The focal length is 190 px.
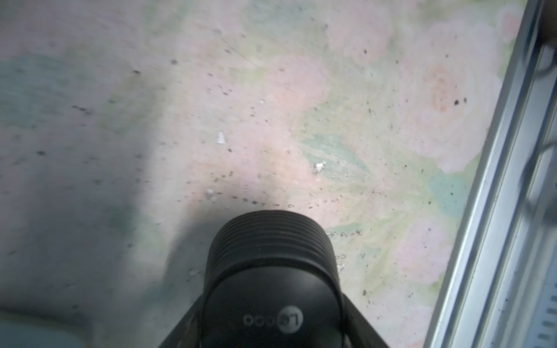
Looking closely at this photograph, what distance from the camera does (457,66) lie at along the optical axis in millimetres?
132

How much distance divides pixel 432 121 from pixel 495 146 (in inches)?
2.21

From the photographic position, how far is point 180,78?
10.4 cm

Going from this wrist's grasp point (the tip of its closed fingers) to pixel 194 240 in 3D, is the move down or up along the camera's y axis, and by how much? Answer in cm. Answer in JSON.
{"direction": "up", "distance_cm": 2.1}

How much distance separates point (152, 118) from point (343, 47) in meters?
0.117

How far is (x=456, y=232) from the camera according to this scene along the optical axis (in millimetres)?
144

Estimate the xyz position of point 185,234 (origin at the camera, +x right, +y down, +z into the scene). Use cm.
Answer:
(-4.9, 2.6, 11.2)

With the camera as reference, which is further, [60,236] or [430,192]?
[430,192]

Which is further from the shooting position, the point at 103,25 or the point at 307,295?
the point at 103,25

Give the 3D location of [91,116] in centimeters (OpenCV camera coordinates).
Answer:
(-9.2, -3.3, 9.9)

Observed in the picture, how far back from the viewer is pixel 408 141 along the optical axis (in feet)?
0.428

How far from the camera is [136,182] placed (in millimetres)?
105

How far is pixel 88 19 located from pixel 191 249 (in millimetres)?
120

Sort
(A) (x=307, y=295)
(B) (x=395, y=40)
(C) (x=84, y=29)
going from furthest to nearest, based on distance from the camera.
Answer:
(B) (x=395, y=40) > (C) (x=84, y=29) > (A) (x=307, y=295)

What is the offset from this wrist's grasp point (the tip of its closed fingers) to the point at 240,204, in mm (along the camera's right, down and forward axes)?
(-19, -40, 20)

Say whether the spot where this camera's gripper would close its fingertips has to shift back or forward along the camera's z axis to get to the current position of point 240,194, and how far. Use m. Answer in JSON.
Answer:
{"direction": "forward", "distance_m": 0.020}

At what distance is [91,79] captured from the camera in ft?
0.320

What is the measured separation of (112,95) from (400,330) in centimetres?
23.1

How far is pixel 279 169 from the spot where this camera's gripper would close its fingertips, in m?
0.064

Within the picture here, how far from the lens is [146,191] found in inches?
4.18

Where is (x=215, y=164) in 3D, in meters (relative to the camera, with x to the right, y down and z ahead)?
(-0.032, -0.011, 0.111)

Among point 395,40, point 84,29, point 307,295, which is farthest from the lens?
point 395,40

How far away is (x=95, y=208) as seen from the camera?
10.2cm

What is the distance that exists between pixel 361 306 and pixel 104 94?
195 millimetres

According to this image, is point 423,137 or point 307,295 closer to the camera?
point 307,295

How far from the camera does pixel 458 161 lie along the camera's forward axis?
13.9cm

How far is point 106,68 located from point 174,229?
84mm
